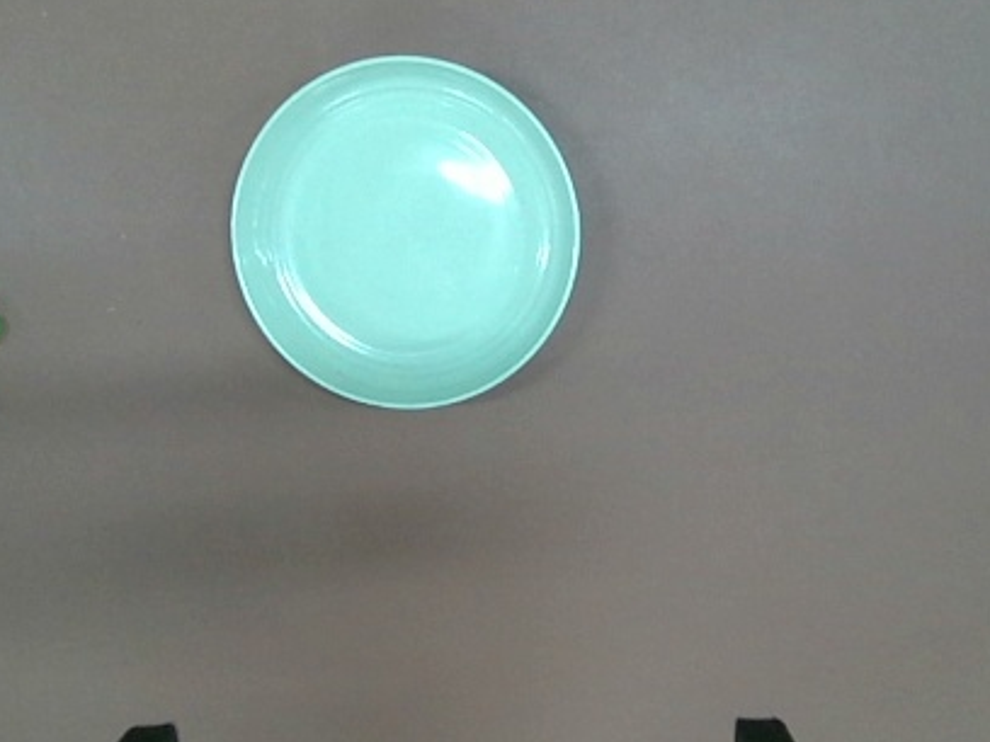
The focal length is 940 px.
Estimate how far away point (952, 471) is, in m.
0.577
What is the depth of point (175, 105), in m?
0.547
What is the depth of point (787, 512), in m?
0.583
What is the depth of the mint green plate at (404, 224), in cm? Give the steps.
Actual size ≈ 19.7 cm
Edge pixels: (326, 73), (483, 388)
Apparent size = sqrt((483 - 326)^2 + (388 - 73)^2) = 352 px
Depth = focal length * actual size / apparent size = 940 * 19.7 / 352 = 52.6 cm
